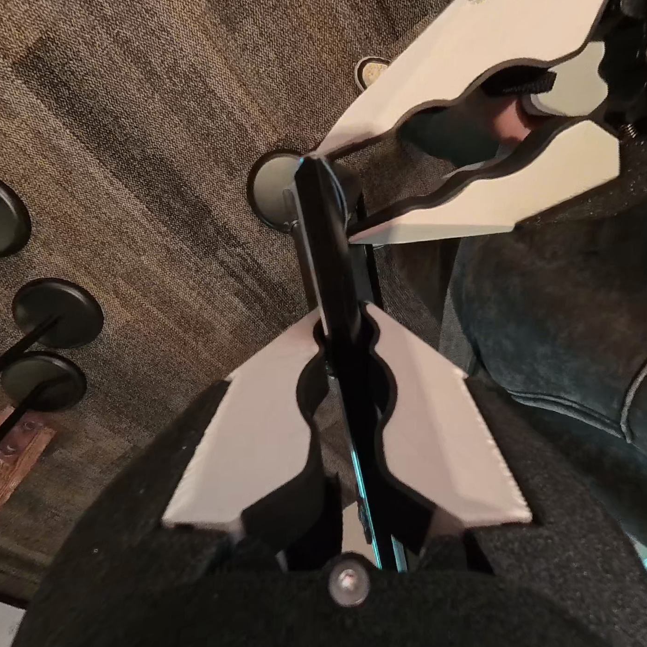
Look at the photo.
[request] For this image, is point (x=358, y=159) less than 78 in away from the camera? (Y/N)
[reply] Y
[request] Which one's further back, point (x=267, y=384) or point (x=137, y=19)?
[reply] point (x=137, y=19)
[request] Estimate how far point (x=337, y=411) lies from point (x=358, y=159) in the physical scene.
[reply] 39.7 in
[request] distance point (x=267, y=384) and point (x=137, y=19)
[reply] 50.7 in
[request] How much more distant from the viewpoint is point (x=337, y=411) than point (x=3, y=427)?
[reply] 18.5 in
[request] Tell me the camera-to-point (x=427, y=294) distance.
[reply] 18.5 in
